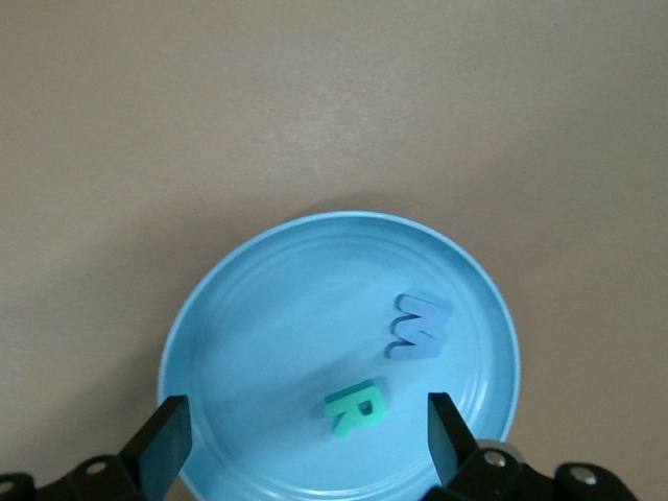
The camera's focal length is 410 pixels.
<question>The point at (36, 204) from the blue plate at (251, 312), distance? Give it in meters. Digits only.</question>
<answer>0.125</answer>
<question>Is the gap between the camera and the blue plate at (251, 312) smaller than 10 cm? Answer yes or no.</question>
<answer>no</answer>
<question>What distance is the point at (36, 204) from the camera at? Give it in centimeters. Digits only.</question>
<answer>20.9</answer>
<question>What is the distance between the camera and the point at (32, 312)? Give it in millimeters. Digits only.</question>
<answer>216</answer>
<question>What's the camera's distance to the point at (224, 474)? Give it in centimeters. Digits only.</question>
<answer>22.8</answer>
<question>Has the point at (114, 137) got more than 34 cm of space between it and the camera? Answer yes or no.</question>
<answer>no</answer>
